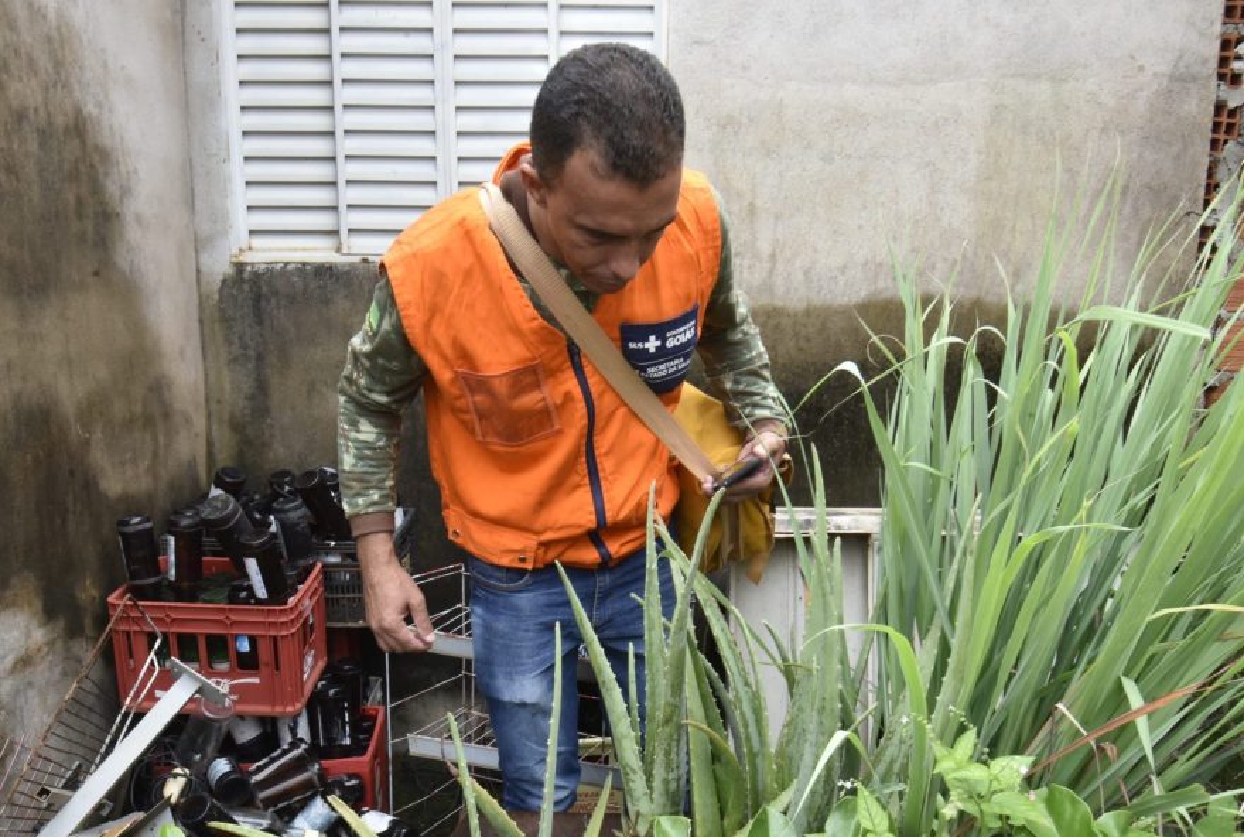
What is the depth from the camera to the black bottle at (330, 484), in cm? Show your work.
Opposite edges: (323, 465), (340, 502)
Actual span parallel to the image plane ≈ 12.9 cm
Span in pixels = √((340 - 323)² + (502 - 465)²) = 41 px
Focal length ≈ 960 px
Distance from the camera = focal length · actual span / span in pixels = 960 · 12.9 / 41 = 302.0 cm
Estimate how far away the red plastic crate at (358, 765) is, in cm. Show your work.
Opposite edges: (370, 705), (370, 808)
Actual span parallel to the image plane ≈ 30.6 cm
Span in pixels = 808 - 705 = 103 px
Distance from the camera = focal length · actual span / span in pixels = 960 · 30.6 / 103 = 285.2 cm
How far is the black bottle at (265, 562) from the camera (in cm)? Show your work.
Opposite edges: (255, 529), (275, 604)
Actual span parallel to the image plane ≈ 20.9 cm
Span in pixels = √((275 - 255)² + (604 - 529)²) = 78 px
Distance from the camera = focal length · actual span / span in pixels = 960 · 20.9 / 78 = 257.2 cm
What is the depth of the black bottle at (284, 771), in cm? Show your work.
Opposite edges: (253, 794), (318, 762)
Actual span parallel to the image plane ≈ 19.4 cm
Span in pixels = √((318 - 253)² + (794 - 762)²) = 72 px
Distance from the camera = focal length · actual span / span in pixels = 960 · 19.4 / 72 = 258.7 cm
